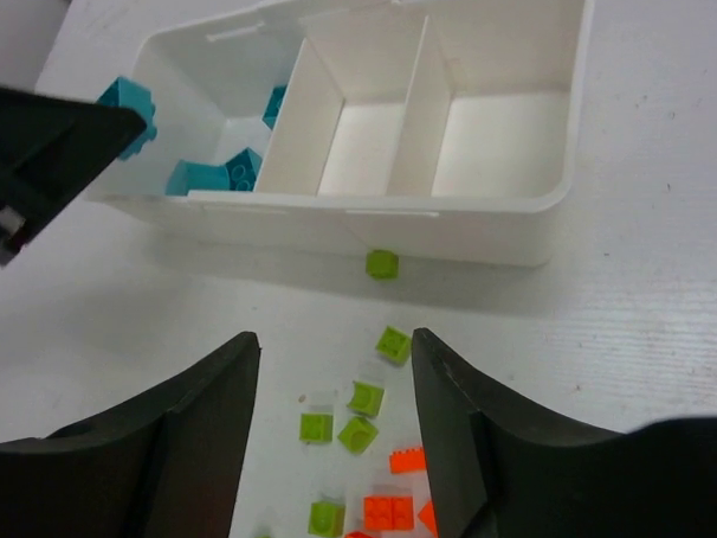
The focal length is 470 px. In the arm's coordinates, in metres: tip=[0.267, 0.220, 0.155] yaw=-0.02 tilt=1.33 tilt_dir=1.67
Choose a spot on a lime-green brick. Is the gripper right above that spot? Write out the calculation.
Lime-green brick: at (327, 516)
Going straight down, the gripper lands at: (451, 403)
Gap right in the picture: about -0.074 m
Gap up in the picture: about -0.056 m
Picture right, in the arm's axes = (cos(yaw), sin(yaw)) = (cos(-0.02), sin(-0.02)) = (1.000, -0.020)
Picture up, in the arm's axes = (-sin(yaw), cos(yaw)) = (0.020, 1.000)
Move = gap right * picture right + gap up * picture up = -0.074 * (1.000, -0.020) + (-0.056) * (0.020, 1.000) = (-0.075, -0.055) m
Target = tip + move = (0.267, 0.220) + (-0.075, -0.055) = (0.192, 0.165) m
Distance to move = sqrt((-0.075)^2 + (-0.055)^2) = 0.093 m
Lined up (within 0.02 m)? 0.093 >= 0.02, so no
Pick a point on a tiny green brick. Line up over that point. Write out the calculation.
Tiny green brick: at (381, 263)
Going straight down, the gripper lands at: (451, 403)
Gap right in the picture: about -0.030 m
Gap up in the picture: about 0.084 m
Picture right, in the arm's axes = (cos(yaw), sin(yaw)) = (cos(-0.02), sin(-0.02)) = (1.000, -0.020)
Picture up, in the arm's axes = (-sin(yaw), cos(yaw)) = (0.020, 1.000)
Move = gap right * picture right + gap up * picture up = -0.030 * (1.000, -0.020) + 0.084 * (0.020, 1.000) = (-0.028, 0.085) m
Target = tip + move = (0.267, 0.220) + (-0.028, 0.085) = (0.239, 0.305) m
Distance to move = sqrt((-0.028)^2 + 0.085^2) = 0.089 m
Lined up before moving (within 0.02 m)? 0.089 >= 0.02, so no
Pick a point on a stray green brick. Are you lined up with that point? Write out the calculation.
Stray green brick: at (357, 435)
Going straight down, the gripper lands at: (451, 403)
Gap right in the picture: about -0.053 m
Gap up in the picture: about -0.014 m
Picture right, in the arm's axes = (cos(yaw), sin(yaw)) = (cos(-0.02), sin(-0.02)) = (1.000, -0.020)
Picture up, in the arm's axes = (-sin(yaw), cos(yaw)) = (0.020, 1.000)
Move = gap right * picture right + gap up * picture up = -0.053 * (1.000, -0.020) + (-0.014) * (0.020, 1.000) = (-0.053, -0.013) m
Target = tip + move = (0.267, 0.220) + (-0.053, -0.013) = (0.214, 0.207) m
Distance to move = sqrt((-0.053)^2 + (-0.013)^2) = 0.055 m
Lined up (within 0.02 m)? 0.055 >= 0.02, so no
